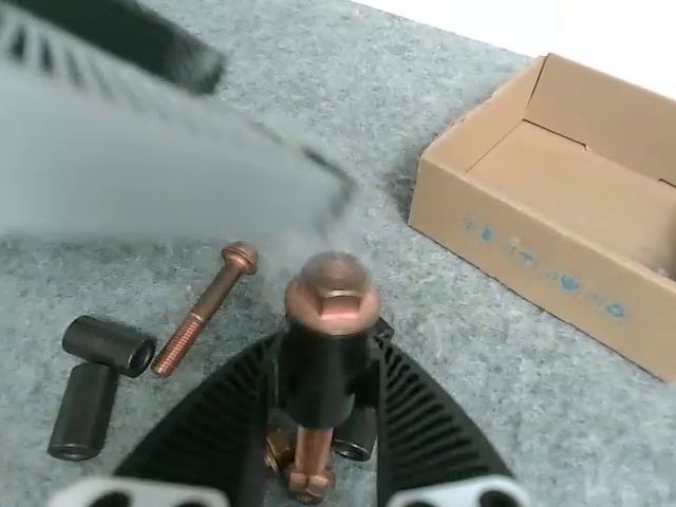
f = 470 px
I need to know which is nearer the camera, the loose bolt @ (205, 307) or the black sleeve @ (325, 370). The black sleeve.
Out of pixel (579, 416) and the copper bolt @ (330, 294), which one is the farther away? Pixel (579, 416).
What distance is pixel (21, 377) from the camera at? It's roughly 20.8 cm from the lens.
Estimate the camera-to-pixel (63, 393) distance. Roughly 20.5 cm.
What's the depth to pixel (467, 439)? Pixel (467, 439) sits about 8.7 cm away.
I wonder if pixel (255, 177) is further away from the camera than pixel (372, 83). no
